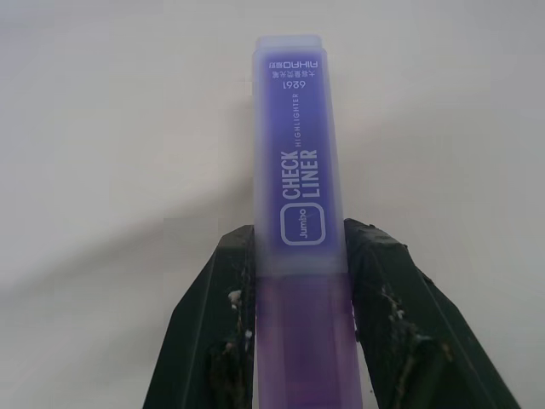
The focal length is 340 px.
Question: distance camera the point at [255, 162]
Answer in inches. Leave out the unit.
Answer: 3.9

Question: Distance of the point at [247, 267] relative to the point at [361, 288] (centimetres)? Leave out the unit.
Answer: 2.7

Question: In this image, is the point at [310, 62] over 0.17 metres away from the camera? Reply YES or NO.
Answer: NO

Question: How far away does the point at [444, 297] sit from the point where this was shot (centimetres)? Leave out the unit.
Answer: 6.3

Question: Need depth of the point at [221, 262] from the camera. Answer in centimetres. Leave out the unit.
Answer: 7.5

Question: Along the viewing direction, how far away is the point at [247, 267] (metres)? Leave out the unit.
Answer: 0.075

